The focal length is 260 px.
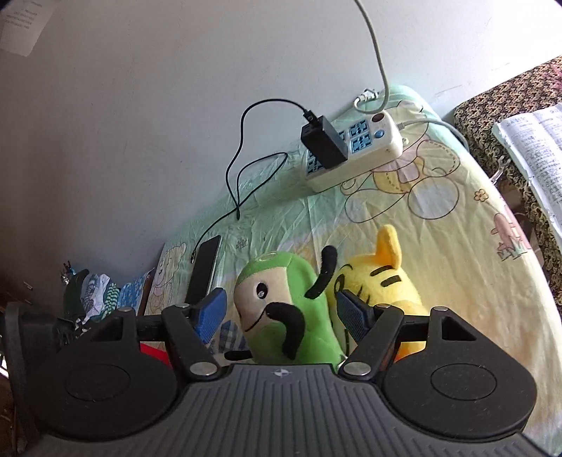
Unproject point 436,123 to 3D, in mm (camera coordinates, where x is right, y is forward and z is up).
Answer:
(236, 329, 160)

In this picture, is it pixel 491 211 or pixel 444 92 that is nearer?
pixel 491 211

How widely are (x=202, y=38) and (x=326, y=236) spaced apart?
0.42m

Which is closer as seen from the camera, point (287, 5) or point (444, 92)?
point (287, 5)

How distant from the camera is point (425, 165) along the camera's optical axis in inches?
11.88

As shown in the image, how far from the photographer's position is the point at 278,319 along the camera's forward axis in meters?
0.14

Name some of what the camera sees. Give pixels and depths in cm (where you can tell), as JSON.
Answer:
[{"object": "yellow tiger plush", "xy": [386, 277], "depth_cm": 17.5}, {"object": "cartoon-printed tablecloth", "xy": [439, 253], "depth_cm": 23.6}, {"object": "dark patterned fabric", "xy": [491, 119], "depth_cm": 37.9}, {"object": "open printed booklet", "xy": [534, 147]}]

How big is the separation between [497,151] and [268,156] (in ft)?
1.61

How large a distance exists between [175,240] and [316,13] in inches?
26.40

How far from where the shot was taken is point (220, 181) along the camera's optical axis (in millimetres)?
634

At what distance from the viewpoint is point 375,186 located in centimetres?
34.4

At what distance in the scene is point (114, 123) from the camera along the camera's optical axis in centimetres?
48.8

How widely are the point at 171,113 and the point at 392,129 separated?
17.27 inches

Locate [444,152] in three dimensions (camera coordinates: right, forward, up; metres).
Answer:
(0.215, 0.289, 0.100)

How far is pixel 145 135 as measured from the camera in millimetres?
522

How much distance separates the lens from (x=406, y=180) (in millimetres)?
313

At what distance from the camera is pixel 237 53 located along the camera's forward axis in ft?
1.33

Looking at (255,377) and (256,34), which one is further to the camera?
(256,34)
